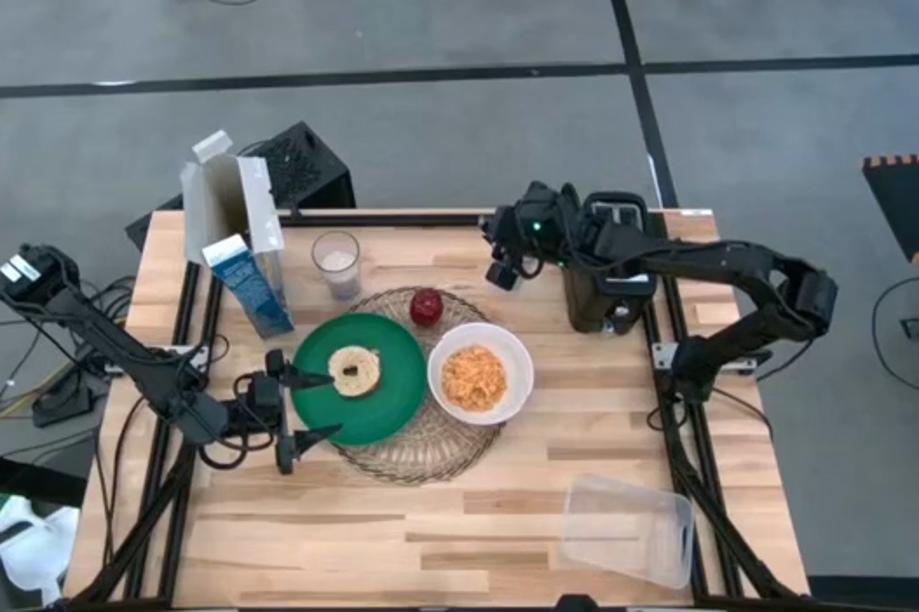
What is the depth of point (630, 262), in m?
0.756
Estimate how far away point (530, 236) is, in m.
0.871
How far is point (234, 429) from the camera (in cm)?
79.5
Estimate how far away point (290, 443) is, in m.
0.782
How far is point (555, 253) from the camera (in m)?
0.831
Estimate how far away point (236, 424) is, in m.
0.794
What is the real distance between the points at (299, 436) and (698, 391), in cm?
64.9
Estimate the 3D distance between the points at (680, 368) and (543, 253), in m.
0.305
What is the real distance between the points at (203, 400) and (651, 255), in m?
0.623
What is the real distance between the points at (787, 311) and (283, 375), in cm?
68.7
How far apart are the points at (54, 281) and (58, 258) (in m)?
0.035
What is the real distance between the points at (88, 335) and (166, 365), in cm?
10.6
